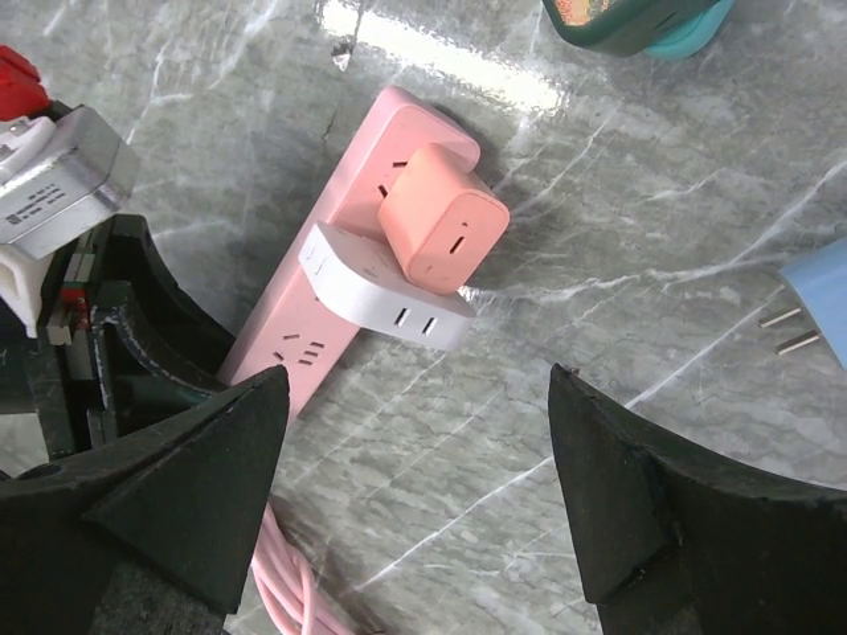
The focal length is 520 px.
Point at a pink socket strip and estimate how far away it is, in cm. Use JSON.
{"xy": [293, 331], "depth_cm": 24.4}
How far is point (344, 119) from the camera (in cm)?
25.2
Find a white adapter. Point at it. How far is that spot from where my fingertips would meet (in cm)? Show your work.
Where the fingertips would meet: at (414, 379), depth ≈ 14.9 cm
White adapter: at (354, 271), depth ≈ 17.8 cm
Forward = object depth - fingertip depth = 17.8 - 14.9 = 2.9 cm
Right of the fingertips ≈ -2.2 cm
Down from the fingertips ≈ -3.3 cm
Straight-line distance = √(forward² + right² + down²) = √(2.9² + (-2.2)² + (-3.3)²) = 4.9 cm
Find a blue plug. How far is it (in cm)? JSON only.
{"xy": [815, 277], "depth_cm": 18.3}
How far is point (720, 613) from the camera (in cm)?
6.2
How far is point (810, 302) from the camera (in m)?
0.183
